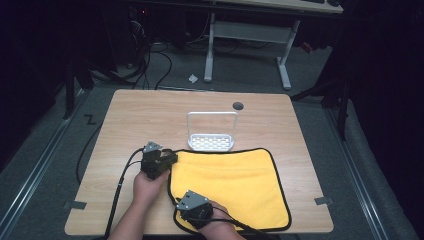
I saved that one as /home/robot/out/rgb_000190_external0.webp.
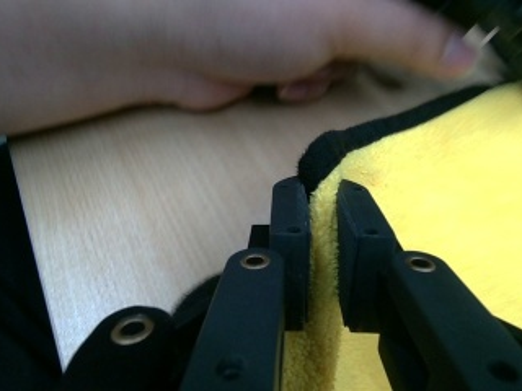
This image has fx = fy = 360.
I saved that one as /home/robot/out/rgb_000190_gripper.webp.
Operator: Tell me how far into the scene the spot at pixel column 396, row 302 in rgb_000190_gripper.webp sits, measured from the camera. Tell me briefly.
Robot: 64 millimeters, roughly.
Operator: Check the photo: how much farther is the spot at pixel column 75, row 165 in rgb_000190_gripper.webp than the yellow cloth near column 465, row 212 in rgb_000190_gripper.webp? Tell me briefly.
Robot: Around 27 millimeters, I think.
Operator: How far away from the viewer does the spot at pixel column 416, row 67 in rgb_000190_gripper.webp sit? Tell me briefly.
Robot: Maybe 157 millimeters.
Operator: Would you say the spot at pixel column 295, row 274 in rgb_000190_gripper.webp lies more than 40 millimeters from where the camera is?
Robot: Yes.
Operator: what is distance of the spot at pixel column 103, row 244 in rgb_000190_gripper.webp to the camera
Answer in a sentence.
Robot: I'd say 135 millimeters.
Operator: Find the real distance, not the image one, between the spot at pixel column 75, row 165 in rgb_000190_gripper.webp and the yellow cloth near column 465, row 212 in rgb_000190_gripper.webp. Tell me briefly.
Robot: 158 millimeters
